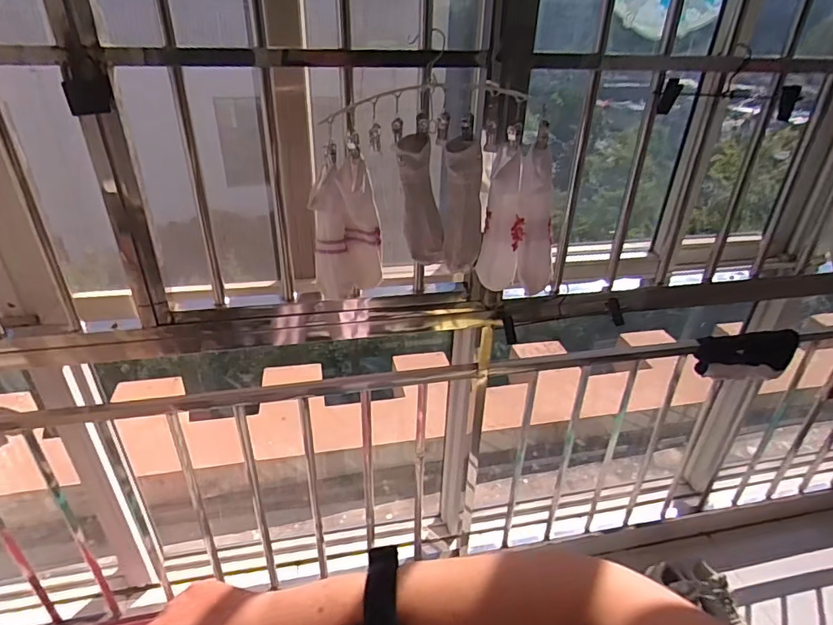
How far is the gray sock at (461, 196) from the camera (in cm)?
83.0
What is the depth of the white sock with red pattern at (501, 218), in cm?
82.3
